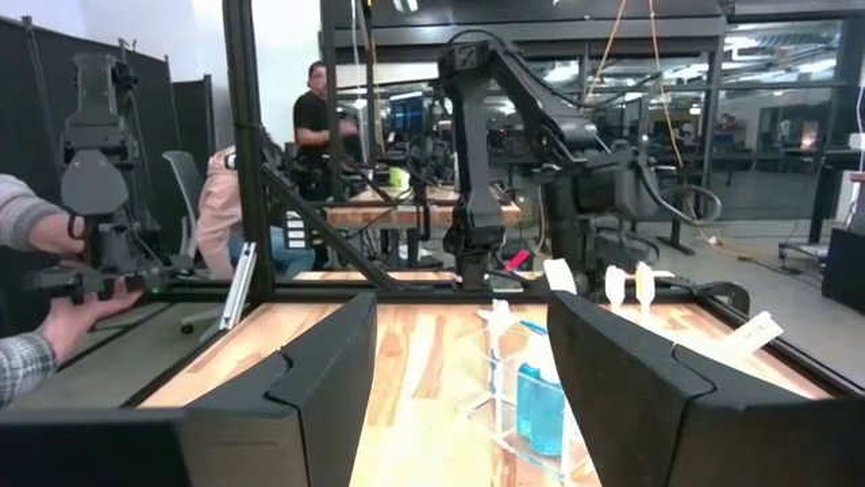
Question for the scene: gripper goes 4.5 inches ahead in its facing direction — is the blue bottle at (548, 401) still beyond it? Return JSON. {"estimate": true}
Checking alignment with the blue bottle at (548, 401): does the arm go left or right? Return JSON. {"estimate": "right"}
